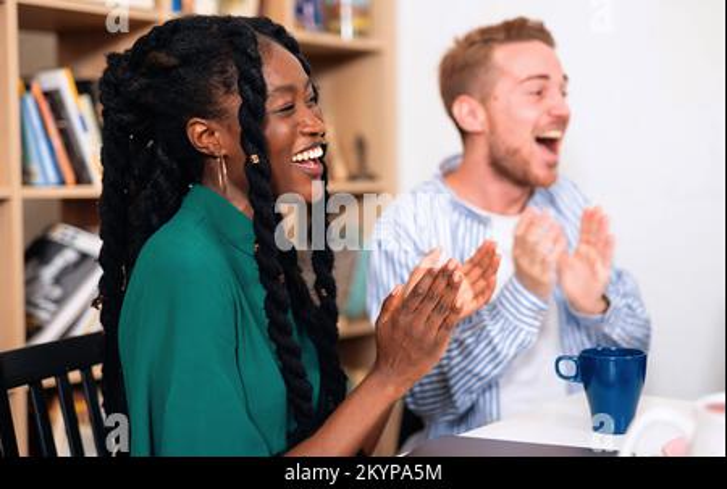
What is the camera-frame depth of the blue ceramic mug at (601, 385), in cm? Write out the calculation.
Edge pixels: (554, 369), (646, 369)
Real size across the line of sight ≈ 9.6 cm
Apparent size = 646 − 554 = 92 px
Focal length ≈ 940 px
Distance from the camera = focal length × real size ÷ apparent size = 940 × 9.6 ÷ 92 = 98.1 cm
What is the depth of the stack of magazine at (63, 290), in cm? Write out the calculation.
Edge pixels: (61, 223), (61, 338)
Real size across the line of sight ≈ 21.8 cm
Apparent size = 338 − 223 = 115 px
Distance from the camera = focal length × real size ÷ apparent size = 940 × 21.8 ÷ 115 = 178.2 cm
